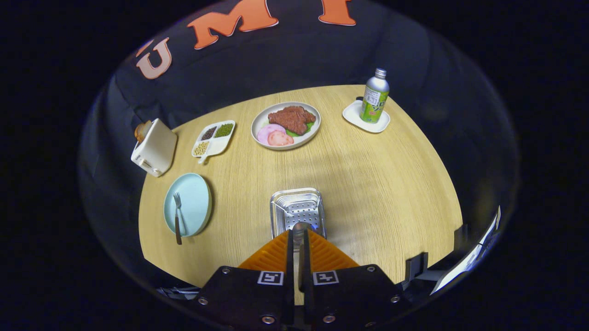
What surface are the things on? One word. Table
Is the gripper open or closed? The gripper looks closed, with its orange fingers meeting near the tips.
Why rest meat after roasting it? To help it keep its juices
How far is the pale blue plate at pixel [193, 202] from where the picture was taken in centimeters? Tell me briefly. Close to 34.2 cm.
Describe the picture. A gripper with orange fingers reaches over a table holding a metal tray, a blue plate with a fork, a plate of food, a divided dish, a white container and a bottle on a small white dish.
